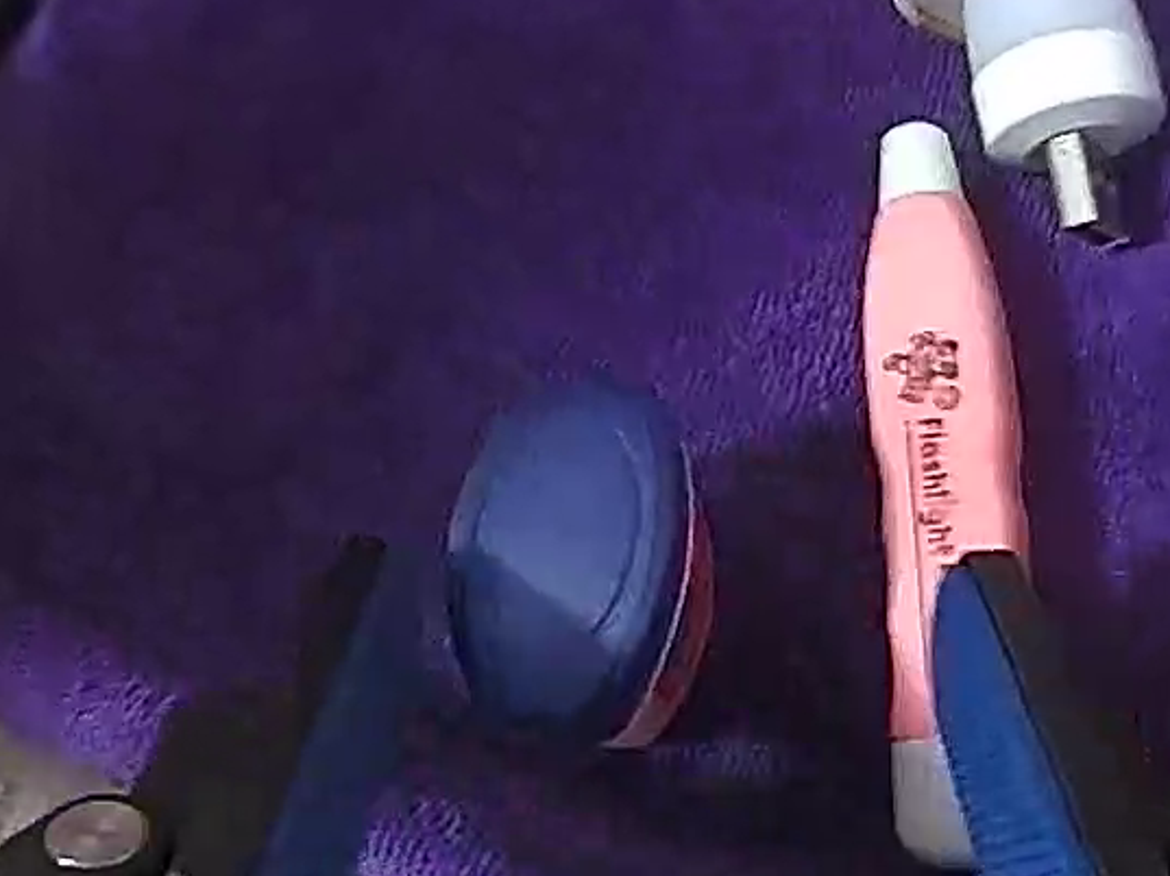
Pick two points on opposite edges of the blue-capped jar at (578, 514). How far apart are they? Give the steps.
Real size ≈ 3.5 cm
Opposite edges: (578, 386), (578, 744)
Size in pixels = 744 − 386 = 358 px
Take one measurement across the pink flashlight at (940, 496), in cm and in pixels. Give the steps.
Real size ≈ 1.6 cm
Opposite edges: (881, 501), (1022, 491)
Size in pixels = √((1022 − 881)² + (501 − 491)²) = 141 px
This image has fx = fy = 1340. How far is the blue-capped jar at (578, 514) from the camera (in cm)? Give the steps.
Depth = focal length × real size ÷ size in pixels = 1340 × 3.5 ÷ 358 = 13.1 cm
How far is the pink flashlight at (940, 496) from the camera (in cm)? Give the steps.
Depth = focal length × real size ÷ size in pixels = 1340 × 1.6 ÷ 141 = 15.2 cm
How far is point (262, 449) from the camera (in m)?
0.174
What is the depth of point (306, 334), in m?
0.181
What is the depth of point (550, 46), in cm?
19.7
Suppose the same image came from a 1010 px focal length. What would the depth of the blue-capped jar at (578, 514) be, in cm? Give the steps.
Depth = focal length × real size ÷ size in pixels = 1010 × 3.5 ÷ 358 = 9.9 cm
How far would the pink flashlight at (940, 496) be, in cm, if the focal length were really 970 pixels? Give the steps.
Depth = focal length × real size ÷ size in pixels = 970 × 1.6 ÷ 141 = 11.0 cm
